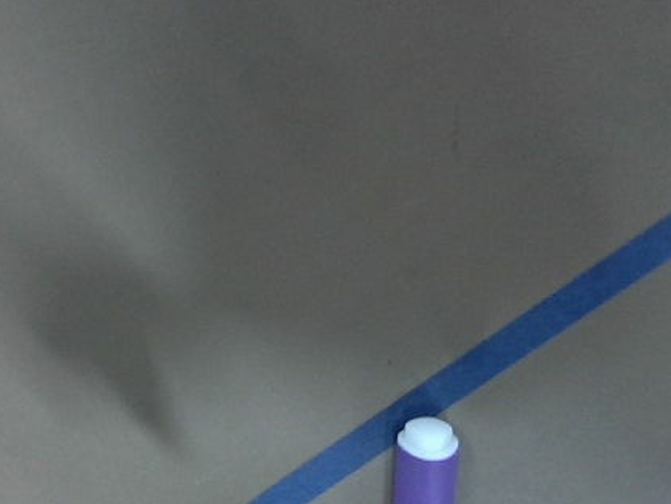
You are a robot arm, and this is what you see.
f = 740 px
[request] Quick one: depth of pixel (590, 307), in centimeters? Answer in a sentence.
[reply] The estimated depth of pixel (590, 307) from the camera is 18 centimeters.
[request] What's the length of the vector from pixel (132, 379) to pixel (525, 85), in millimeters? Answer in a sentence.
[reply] Pixel (132, 379) and pixel (525, 85) sit about 119 millimeters from each other.
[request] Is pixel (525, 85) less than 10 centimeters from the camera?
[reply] no
